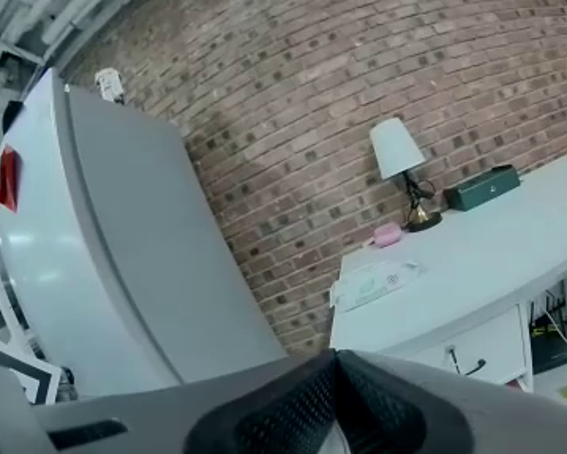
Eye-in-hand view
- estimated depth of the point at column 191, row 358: 22.4 in
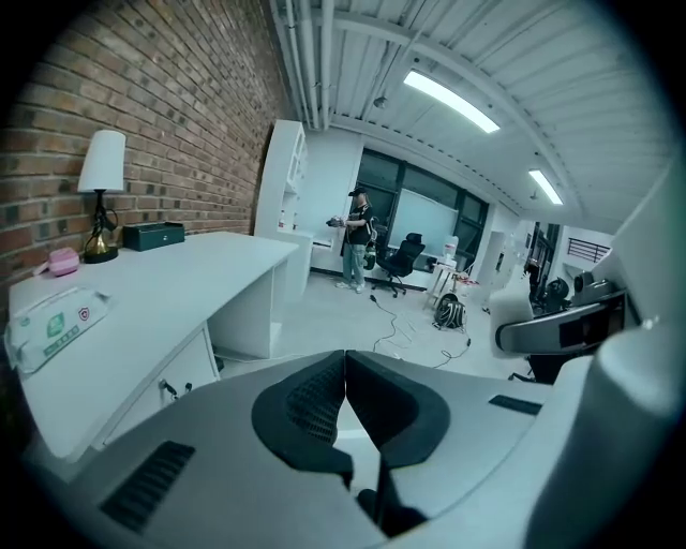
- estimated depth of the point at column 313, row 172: 107.4 in
